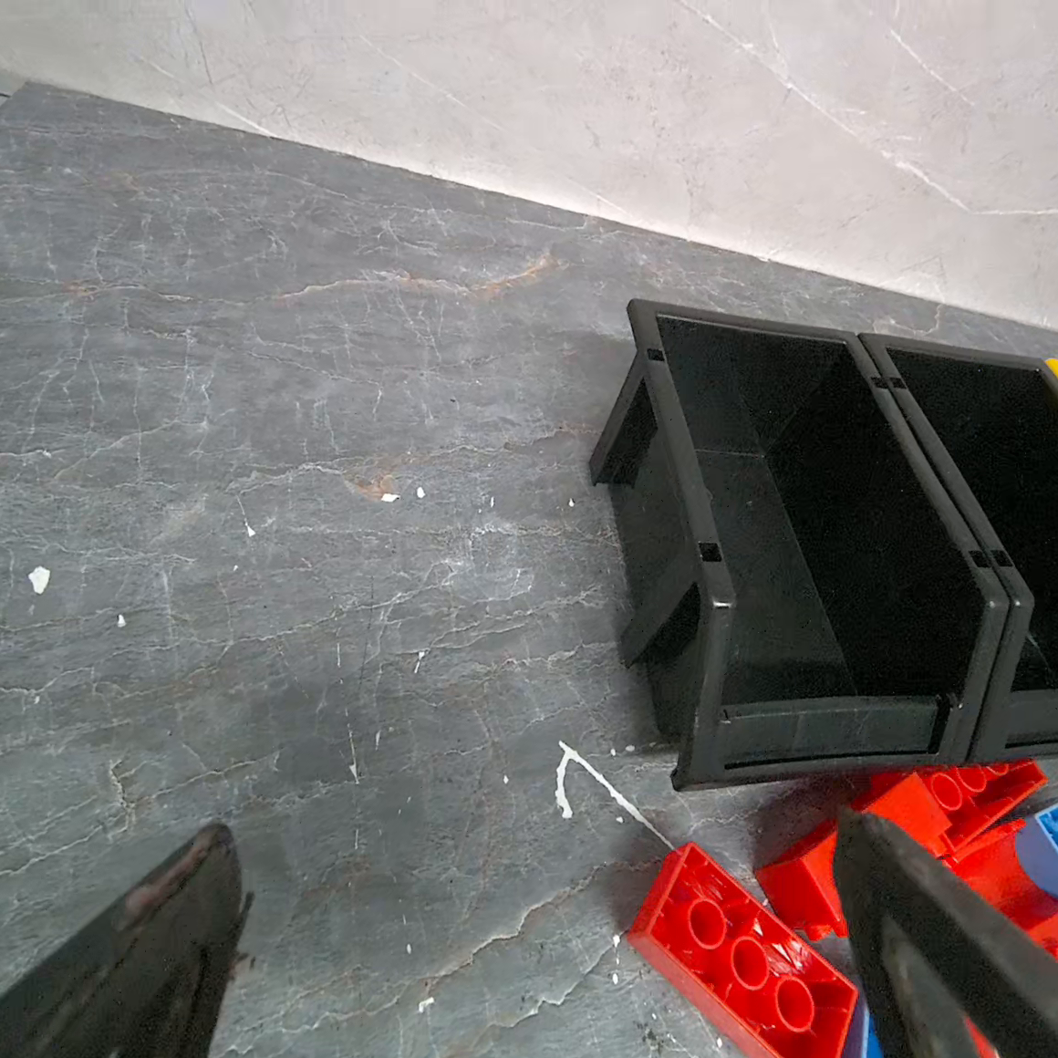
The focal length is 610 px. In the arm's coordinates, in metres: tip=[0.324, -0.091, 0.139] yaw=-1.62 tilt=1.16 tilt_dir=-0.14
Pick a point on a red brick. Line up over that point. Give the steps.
Red brick: at (742, 956)
Where the gripper would land: (451, 971)
Offset right in the picture ≈ 0.092 m
Offset up in the picture ≈ 0.005 m
Picture right, in the arm's axes = (cos(yaw), sin(yaw)) = (cos(-1.62), sin(-1.62)) = (-0.049, -0.999)
Picture up, in the arm's axes = (-sin(yaw), cos(yaw)) = (0.999, -0.049)
Move = offset right × picture right + offset up × picture up = 0.092 × (-0.049, -0.999) + 0.005 × (0.999, -0.049) = (0.000, -0.092) m
Target = tip + move = (0.324, -0.091) + (0.000, -0.092) = (0.324, -0.183) m
Distance to move = √(0.000² + (-0.092)²) = 0.092 m
Lined up already (within 0.02 m)? 0.092 ≥ 0.02, so no
